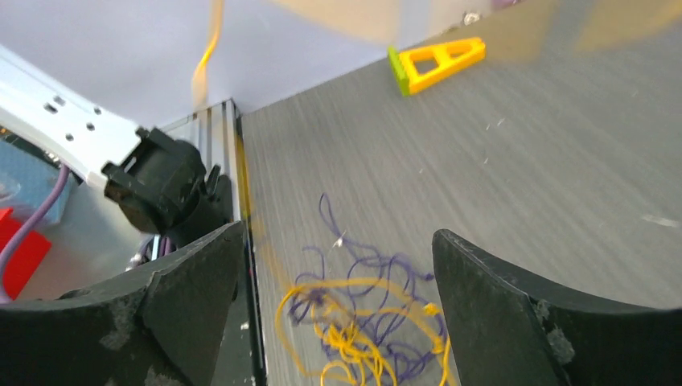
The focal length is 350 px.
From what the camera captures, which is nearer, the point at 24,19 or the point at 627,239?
the point at 627,239

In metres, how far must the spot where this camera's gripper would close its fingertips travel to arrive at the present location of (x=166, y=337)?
0.078

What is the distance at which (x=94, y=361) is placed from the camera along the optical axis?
0.062 m

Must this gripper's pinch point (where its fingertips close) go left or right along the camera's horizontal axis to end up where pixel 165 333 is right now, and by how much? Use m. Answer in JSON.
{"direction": "left", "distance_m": 0.041}

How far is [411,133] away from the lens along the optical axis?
1.492 ft

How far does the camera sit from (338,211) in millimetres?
408

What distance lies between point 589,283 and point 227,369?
1.075 ft

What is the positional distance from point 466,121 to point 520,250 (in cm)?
19.0

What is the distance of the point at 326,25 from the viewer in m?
0.600

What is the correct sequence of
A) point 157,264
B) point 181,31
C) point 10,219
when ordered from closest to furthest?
point 157,264 < point 10,219 < point 181,31

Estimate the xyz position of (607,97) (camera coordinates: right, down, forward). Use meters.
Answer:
(0.308, -0.112, 0.400)

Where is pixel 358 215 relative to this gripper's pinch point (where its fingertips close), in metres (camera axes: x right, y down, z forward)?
(0.021, 0.007, 0.248)

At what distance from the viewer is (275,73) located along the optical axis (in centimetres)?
63.9

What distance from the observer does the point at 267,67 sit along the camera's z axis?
2.051 ft

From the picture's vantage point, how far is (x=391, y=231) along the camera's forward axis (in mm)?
371

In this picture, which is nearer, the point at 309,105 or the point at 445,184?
the point at 445,184

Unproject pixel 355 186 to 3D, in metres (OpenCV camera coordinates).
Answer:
(0.016, -0.010, 0.426)

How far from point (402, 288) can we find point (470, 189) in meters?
0.133

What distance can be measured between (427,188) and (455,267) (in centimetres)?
28.1

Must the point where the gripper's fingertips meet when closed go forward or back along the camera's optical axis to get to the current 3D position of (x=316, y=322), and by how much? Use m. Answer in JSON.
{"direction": "forward", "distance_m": 0.181}

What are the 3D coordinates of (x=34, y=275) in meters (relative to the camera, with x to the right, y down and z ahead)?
(-0.439, 0.115, 0.489)

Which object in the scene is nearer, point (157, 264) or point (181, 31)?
point (157, 264)

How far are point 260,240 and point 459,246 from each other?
1.083 ft

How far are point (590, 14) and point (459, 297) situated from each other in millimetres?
586

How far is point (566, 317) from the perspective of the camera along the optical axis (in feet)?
0.201

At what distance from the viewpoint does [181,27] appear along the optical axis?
544mm

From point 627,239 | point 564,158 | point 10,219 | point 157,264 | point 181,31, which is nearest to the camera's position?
point 157,264
